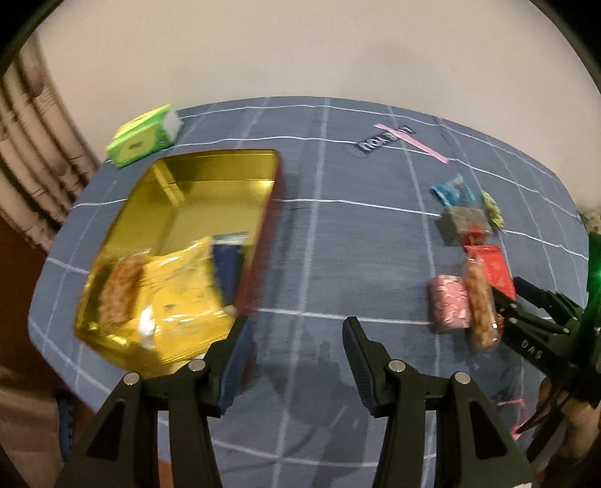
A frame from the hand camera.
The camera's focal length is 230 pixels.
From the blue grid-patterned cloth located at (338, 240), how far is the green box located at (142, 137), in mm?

The distance is about 373 millimetres.

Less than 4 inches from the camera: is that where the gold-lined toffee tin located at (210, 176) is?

no

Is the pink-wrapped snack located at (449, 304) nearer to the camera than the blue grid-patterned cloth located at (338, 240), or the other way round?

The closer one is the pink-wrapped snack.

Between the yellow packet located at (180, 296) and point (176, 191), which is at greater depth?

Point (176, 191), by depth.

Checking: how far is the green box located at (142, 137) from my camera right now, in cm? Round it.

Roughly 30 centimetres.

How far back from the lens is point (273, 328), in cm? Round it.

Depth: 18 centimetres.

